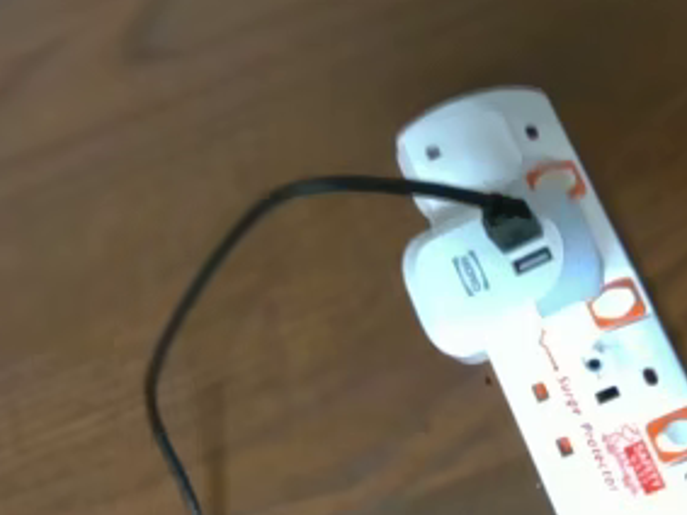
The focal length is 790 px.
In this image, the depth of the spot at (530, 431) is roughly 29.4 centimetres.
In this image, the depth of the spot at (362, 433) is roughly 33.9 centimetres.
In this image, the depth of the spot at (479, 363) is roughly 33.1 centimetres.
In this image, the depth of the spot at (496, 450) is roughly 31.9 centimetres.
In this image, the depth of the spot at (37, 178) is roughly 42.7 centimetres.
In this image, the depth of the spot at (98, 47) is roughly 43.8 centimetres.
